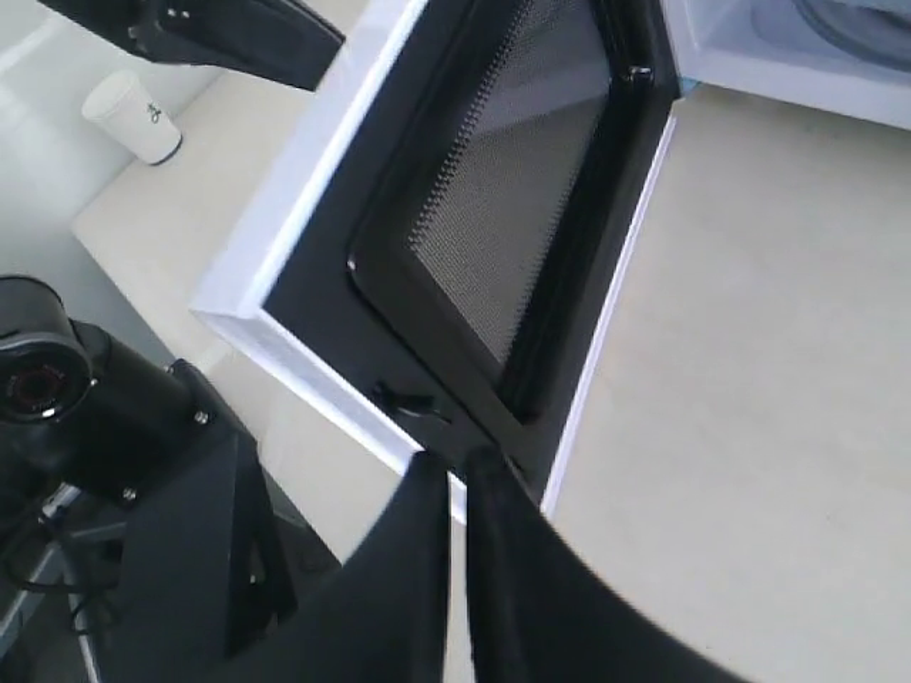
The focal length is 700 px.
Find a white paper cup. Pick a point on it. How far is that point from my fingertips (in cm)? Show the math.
Where the fingertips would meet: at (450, 499), depth ≈ 12.0 cm
White paper cup: at (135, 117), depth ≈ 80.9 cm
Forward = object depth - fingertip depth = 80.9 - 12.0 = 68.9 cm
Right of the fingertips ≈ -36.2 cm
Down from the fingertips ≈ -25.6 cm
Total distance = sqrt(forward^2 + right^2 + down^2) = sqrt(68.9^2 + (-36.2)^2 + (-25.6)^2) = 81.9 cm
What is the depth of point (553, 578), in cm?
7.8
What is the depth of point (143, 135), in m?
0.823
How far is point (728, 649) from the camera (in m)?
0.329
